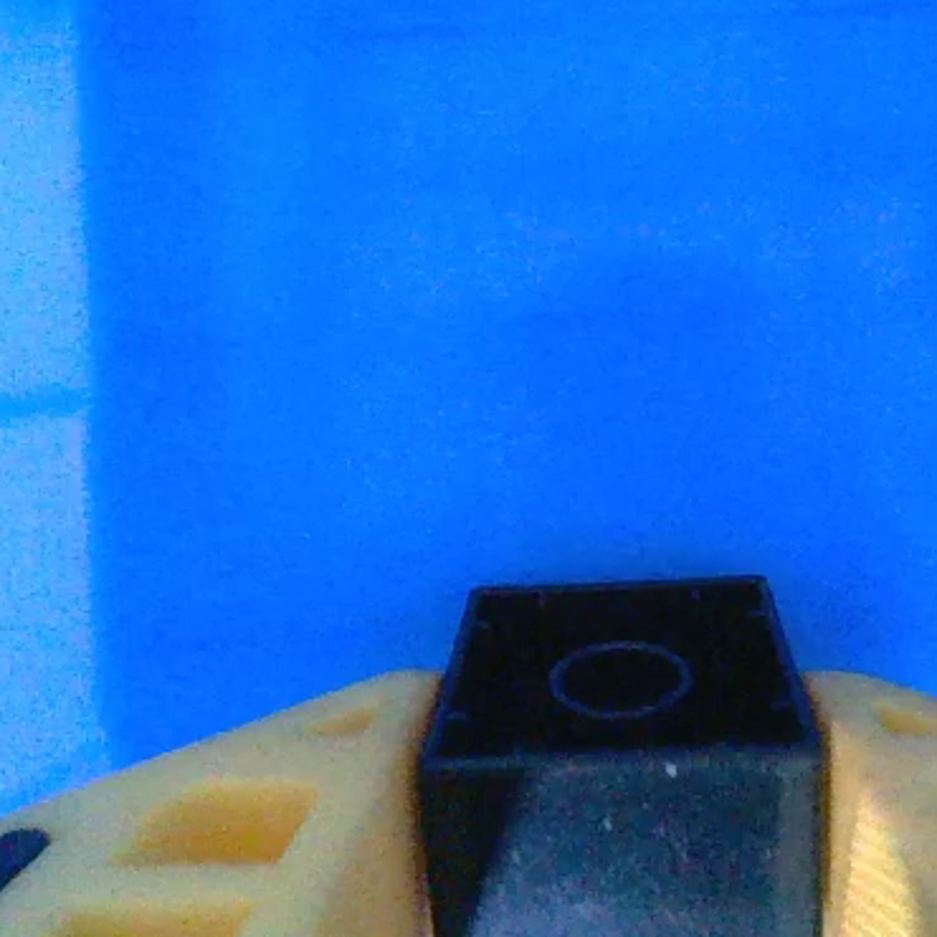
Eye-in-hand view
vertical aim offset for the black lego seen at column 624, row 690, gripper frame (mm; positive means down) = -4
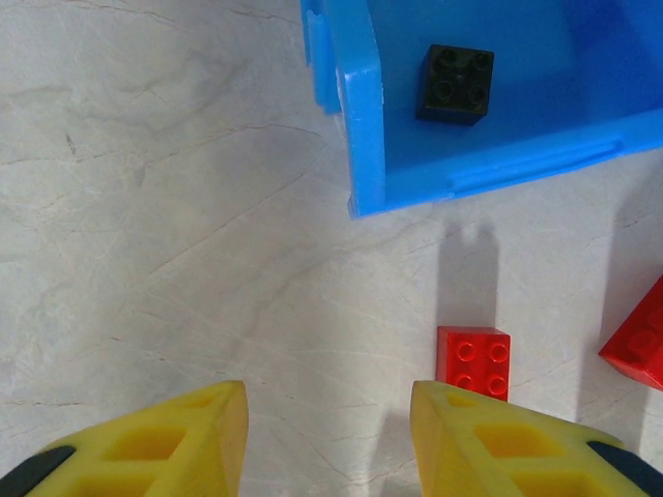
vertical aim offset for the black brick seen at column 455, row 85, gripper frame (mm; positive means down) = -58
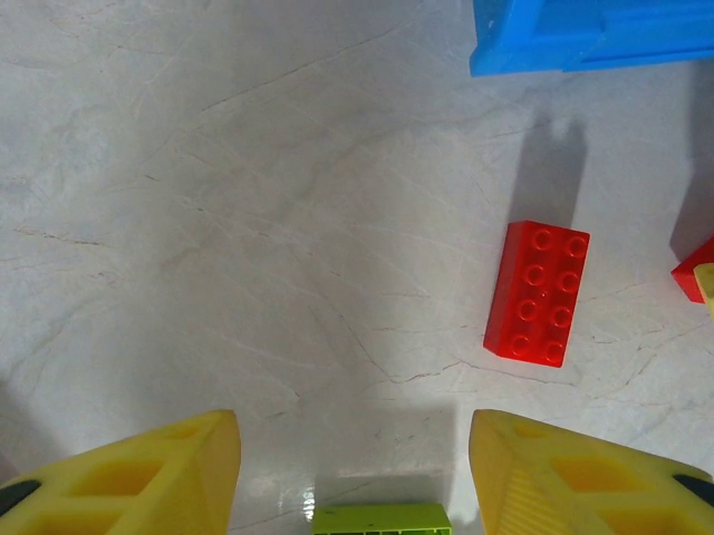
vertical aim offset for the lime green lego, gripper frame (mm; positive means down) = 121
